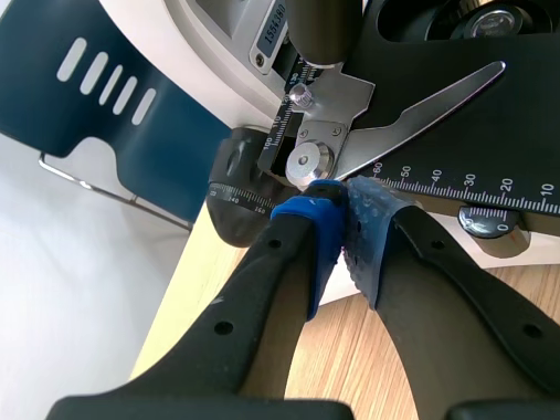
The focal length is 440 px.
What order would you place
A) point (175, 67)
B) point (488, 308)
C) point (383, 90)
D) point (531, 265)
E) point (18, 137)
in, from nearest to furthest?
point (488, 308) < point (383, 90) < point (175, 67) < point (531, 265) < point (18, 137)

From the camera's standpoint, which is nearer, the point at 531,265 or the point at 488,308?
the point at 488,308

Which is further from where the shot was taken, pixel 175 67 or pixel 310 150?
pixel 175 67

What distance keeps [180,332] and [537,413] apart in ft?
1.321

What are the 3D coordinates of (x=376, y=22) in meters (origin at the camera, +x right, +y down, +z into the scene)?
(0.036, -0.071, 0.160)

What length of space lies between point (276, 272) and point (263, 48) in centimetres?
13.5

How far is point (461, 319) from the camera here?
76 millimetres

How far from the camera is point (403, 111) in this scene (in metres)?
0.138

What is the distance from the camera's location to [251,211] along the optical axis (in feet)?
0.738

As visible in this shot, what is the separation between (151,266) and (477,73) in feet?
3.853

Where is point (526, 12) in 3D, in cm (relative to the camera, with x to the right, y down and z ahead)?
(8.1, -6.5, 13.7)

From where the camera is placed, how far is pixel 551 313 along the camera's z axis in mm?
244

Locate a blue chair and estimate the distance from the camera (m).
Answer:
(49,96), 0.978 m

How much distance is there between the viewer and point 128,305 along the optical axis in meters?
1.121

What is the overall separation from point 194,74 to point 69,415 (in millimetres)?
169

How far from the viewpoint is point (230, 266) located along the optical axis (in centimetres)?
40.8

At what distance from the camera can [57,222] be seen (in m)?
1.023

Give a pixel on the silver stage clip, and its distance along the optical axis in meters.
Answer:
(393, 128), 0.138 meters

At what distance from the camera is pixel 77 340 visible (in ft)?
3.309
